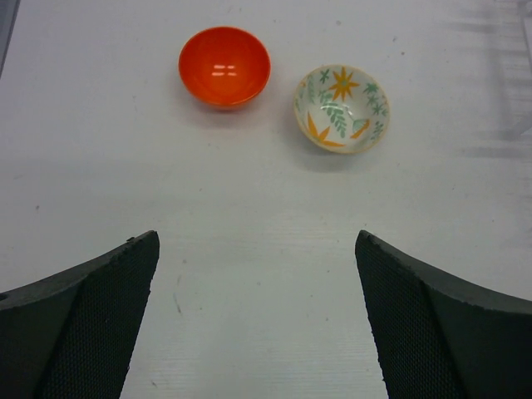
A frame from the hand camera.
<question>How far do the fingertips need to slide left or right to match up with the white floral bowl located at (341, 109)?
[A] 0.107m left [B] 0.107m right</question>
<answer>[B]</answer>
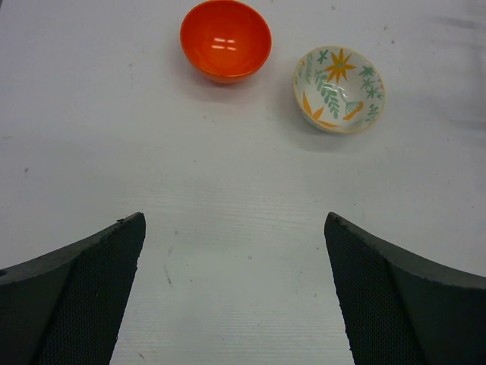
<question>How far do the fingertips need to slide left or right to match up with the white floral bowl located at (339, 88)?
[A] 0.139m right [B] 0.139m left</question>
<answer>[A]</answer>
